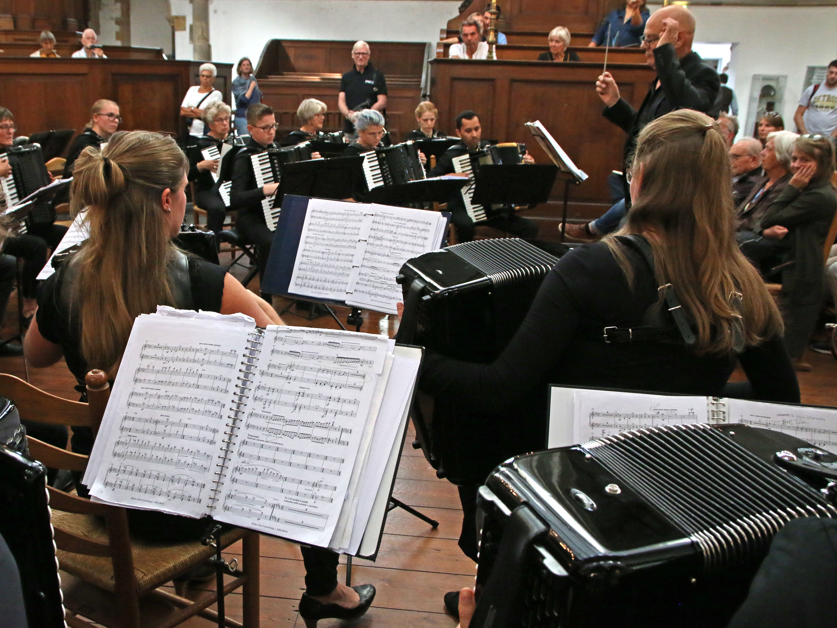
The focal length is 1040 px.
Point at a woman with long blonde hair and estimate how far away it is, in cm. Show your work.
Pixel: (629, 310)
Edges: (448, 600), (734, 218)
Size in pixels = sqrt((734 - 448)^2 + (600 - 218)^2) = 477 px
True size: about 78.7 cm
Distance = focal length * true size / size in pixels = 1040 * 78.7 / 477 = 171.6 cm
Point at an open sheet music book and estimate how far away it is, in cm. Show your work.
Pixel: (255, 425)
Edges: (104, 413), (400, 440)
Size in pixels = sqrt((400 - 104)^2 + (440 - 413)^2) = 297 px
True size: about 45.9 cm
Distance = focal length * true size / size in pixels = 1040 * 45.9 / 297 = 160.7 cm
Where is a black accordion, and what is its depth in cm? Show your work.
Pixel: (472, 332)
Edges: (466, 482), (474, 241)
Size in pixels = sqrt((474 - 466)^2 + (482 - 241)^2) = 241 px
True size: about 45.0 cm
Distance = focal length * true size / size in pixels = 1040 * 45.0 / 241 = 194.2 cm
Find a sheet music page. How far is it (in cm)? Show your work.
Pixel: (299, 432)
Edges: (265, 533), (336, 332)
Size in pixels = sqrt((336 - 265)^2 + (533 - 332)^2) = 213 px
True size: about 32.5 cm
Distance = focal length * true size / size in pixels = 1040 * 32.5 / 213 = 158.7 cm
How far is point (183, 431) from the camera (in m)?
1.636
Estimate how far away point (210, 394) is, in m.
1.638
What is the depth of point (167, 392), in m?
1.650
